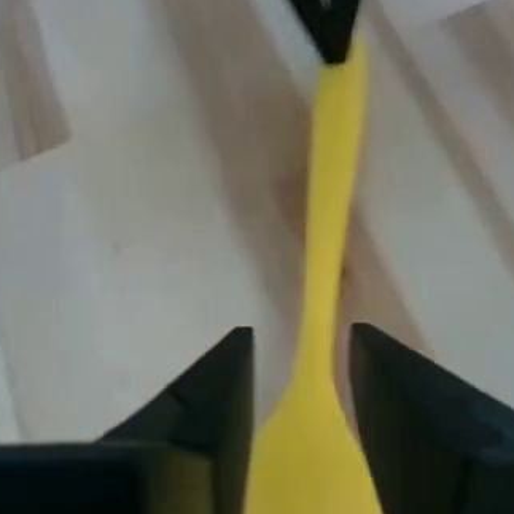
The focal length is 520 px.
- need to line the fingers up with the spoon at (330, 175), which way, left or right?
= right
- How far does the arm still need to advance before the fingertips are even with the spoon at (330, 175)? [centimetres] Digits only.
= 8.2
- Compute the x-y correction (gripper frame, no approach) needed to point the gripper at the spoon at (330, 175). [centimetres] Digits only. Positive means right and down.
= 1.4, -2.1
